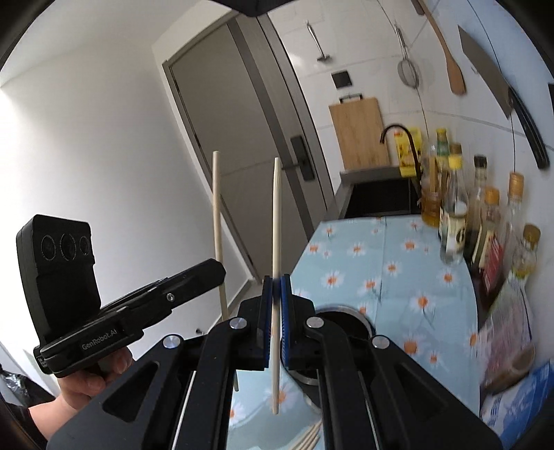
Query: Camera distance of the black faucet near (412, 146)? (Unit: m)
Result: about 0.739m
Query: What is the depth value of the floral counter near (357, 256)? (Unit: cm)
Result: about 53.8cm
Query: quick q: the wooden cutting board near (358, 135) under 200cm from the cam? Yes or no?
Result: yes
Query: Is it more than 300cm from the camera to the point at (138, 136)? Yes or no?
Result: no
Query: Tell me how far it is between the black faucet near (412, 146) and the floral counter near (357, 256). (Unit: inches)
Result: about 24.3in
